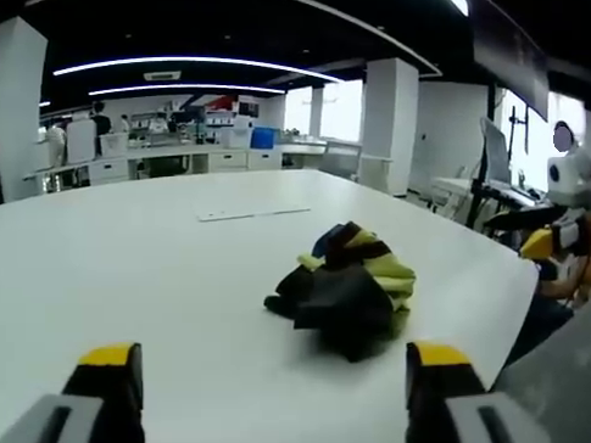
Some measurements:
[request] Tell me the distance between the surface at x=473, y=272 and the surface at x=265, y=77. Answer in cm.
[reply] 761.3 cm
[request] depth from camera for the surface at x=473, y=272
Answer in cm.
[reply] 43.5 cm
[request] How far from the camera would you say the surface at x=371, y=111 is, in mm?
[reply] 4529 mm
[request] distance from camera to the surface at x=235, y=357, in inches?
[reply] 8.7 in
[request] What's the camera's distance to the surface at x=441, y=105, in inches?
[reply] 166.7 in
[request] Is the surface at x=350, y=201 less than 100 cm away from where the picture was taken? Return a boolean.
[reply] true
